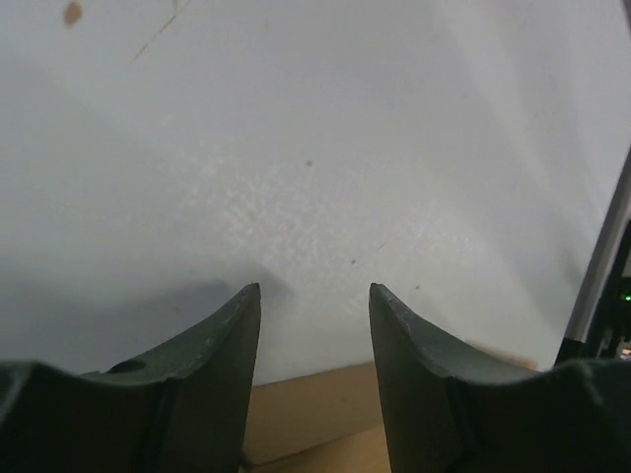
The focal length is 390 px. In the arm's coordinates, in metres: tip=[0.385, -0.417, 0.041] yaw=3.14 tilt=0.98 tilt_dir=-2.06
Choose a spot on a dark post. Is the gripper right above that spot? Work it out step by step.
Dark post: at (596, 296)
Going straight down, the gripper lands at: (284, 280)
Offset right in the picture: about 0.369 m
Offset up in the picture: about -0.054 m
Picture right, in the arm's axes = (cos(yaw), sin(yaw)) = (cos(3.14), sin(3.14)) = (-1.000, 0.002)
Picture up, in the arm's axes = (-sin(yaw), cos(yaw)) = (-0.002, -1.000)
Move = offset right * picture right + offset up * picture up = 0.369 * (-1.000, 0.002) + (-0.054) * (-0.002, -1.000) = (-0.369, 0.055) m
Target = tip + move = (0.385, -0.417) + (-0.369, 0.055) = (0.016, -0.362) m
Distance to move = sqrt((-0.369)^2 + 0.055^2) = 0.373 m
Lined up (within 0.02 m)? 0.373 >= 0.02, so no
